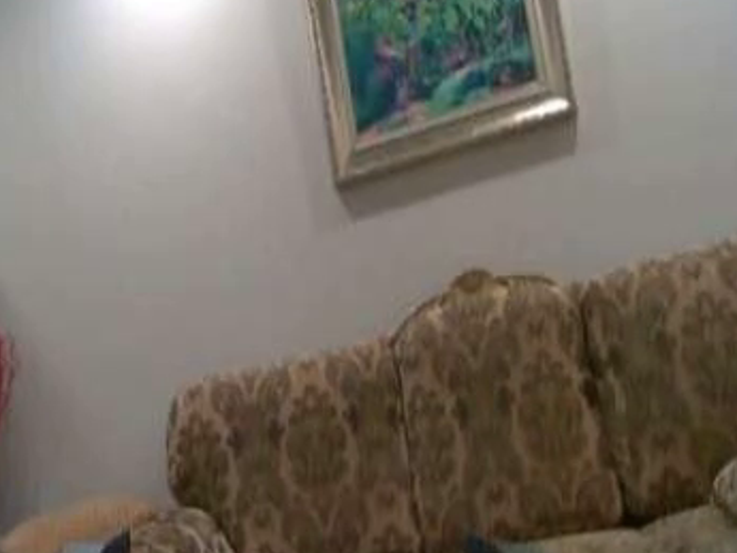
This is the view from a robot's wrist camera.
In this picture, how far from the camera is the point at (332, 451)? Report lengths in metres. About 2.034 m from the camera.
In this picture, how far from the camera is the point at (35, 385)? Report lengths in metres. About 2.423 m from the camera.
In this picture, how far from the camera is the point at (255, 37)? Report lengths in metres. About 2.468 m from the camera.
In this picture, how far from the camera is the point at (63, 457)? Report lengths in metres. About 2.394 m from the camera.
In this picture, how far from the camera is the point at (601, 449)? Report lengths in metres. About 1.971 m from the camera.
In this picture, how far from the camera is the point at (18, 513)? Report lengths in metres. About 2.383 m from the camera.
